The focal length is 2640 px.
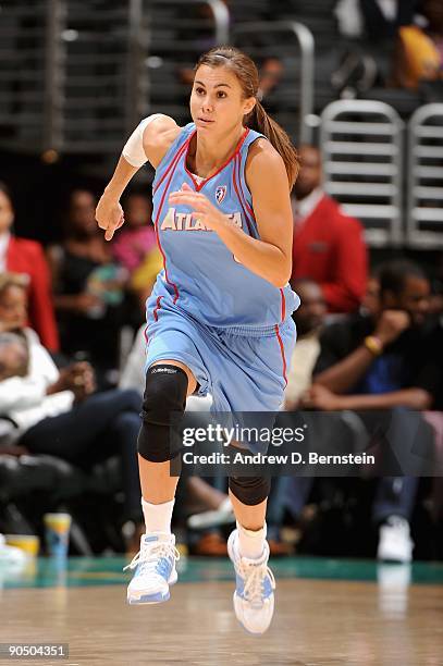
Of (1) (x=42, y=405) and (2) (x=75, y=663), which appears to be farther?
(1) (x=42, y=405)

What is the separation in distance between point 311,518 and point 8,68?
6.64m

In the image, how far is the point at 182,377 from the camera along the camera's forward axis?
7.93 metres

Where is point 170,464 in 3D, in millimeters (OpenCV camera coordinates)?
(-157, 402, 8094)

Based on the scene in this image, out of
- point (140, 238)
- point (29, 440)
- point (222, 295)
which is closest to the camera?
point (222, 295)

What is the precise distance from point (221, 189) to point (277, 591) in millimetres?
4401

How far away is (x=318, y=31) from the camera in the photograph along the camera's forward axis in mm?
23281

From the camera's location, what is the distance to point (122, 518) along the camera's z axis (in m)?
16.2

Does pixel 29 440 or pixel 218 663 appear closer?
pixel 218 663

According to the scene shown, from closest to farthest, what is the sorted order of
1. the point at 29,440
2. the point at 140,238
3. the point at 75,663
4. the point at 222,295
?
the point at 75,663
the point at 222,295
the point at 29,440
the point at 140,238

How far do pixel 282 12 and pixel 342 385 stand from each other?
26.0 ft

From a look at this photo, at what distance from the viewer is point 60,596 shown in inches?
432

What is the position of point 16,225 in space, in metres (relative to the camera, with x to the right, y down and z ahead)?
(-1.71, -0.89, 22.00)

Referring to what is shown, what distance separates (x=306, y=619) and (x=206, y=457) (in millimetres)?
1268

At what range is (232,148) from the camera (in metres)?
8.18

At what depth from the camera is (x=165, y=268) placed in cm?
850

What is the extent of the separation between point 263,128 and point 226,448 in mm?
1055

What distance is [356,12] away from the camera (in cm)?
2325

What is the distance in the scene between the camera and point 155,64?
21.1 meters

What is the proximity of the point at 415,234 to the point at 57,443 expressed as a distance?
6.83 m

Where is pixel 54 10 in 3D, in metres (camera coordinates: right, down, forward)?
(-1.32, -2.55, 20.89)

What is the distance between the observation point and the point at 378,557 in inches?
652

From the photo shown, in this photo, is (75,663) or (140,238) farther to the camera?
(140,238)
